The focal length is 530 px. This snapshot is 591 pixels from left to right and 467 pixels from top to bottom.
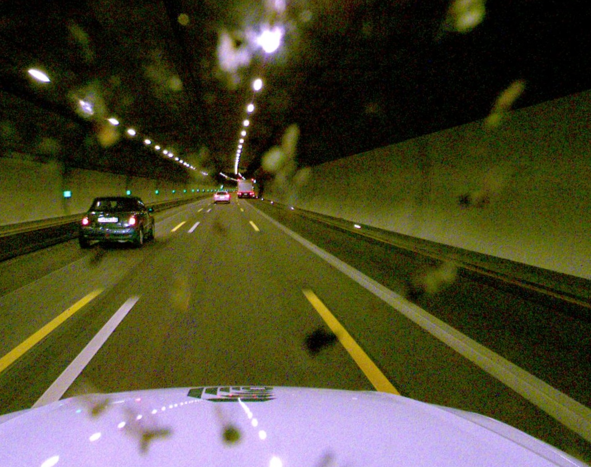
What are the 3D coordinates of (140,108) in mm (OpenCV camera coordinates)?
(-6955, -5480, 22255)

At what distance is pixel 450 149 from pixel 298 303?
339 inches

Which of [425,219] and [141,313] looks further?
[425,219]

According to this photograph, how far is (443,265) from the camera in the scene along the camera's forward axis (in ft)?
34.9

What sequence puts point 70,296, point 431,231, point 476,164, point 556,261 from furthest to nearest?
point 431,231 → point 476,164 → point 556,261 → point 70,296

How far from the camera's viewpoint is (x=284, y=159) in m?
47.1

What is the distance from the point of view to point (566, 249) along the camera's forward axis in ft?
31.3

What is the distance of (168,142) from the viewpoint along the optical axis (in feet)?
127

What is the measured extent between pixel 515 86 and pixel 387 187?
30.6 ft

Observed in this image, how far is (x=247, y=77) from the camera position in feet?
56.2

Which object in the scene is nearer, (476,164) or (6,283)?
(6,283)

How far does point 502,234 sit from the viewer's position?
38.1 ft

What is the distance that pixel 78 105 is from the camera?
65.0 feet

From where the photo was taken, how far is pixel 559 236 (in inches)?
386

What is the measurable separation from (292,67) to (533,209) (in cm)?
808

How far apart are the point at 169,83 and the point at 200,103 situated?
15.2 feet

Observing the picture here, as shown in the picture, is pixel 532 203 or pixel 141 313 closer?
pixel 141 313

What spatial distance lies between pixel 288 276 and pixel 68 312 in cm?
401

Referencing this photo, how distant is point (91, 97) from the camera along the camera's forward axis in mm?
18570

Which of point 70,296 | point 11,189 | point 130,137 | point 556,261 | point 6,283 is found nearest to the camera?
point 70,296

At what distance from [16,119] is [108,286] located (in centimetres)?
1576

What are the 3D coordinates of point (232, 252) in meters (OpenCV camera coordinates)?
(-1.59, 0.45, 12.59)

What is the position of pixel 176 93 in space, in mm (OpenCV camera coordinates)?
(-4709, -5357, 19689)
